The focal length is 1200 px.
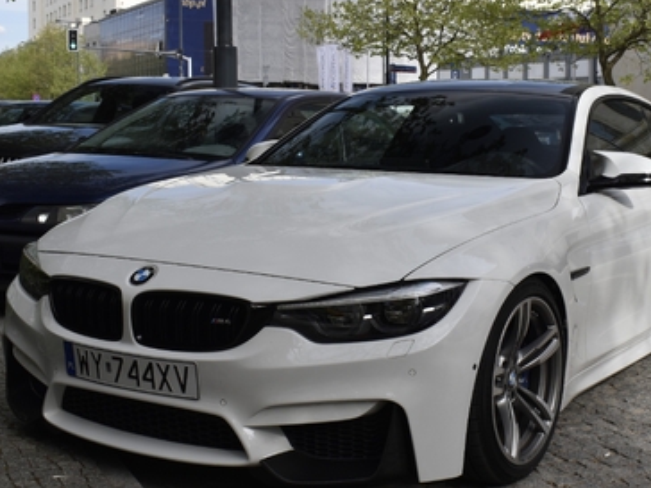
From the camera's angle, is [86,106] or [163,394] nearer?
[163,394]

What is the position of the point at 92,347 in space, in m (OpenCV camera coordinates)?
(-0.78, 0.35, 4.06)

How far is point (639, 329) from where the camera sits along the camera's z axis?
5.29m

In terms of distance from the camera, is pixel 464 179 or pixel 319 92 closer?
pixel 464 179

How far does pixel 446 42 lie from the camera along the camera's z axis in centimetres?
4430

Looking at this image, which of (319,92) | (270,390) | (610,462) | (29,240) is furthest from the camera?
(319,92)

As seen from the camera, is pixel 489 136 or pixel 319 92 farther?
pixel 319 92

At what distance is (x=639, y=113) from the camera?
6.00m

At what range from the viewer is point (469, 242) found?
13.2 ft

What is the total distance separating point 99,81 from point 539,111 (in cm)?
721

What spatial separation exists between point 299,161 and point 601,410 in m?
1.78

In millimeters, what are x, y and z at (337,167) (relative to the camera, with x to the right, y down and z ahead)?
(52, -343, 5330)

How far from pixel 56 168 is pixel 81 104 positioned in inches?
171

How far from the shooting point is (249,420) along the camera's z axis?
377 cm

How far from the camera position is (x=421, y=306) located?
3.76m

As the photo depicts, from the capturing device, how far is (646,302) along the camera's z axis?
5.34 meters

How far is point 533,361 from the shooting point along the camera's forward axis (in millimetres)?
4270

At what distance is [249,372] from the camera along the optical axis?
146 inches

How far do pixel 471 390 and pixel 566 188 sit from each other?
125 centimetres

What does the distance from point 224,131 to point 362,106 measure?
256 centimetres

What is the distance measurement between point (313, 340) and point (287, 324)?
10 centimetres

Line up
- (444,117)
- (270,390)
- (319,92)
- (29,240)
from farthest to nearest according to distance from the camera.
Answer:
(319,92), (29,240), (444,117), (270,390)

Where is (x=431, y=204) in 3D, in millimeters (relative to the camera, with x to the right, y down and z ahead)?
(391, -144, 4374)
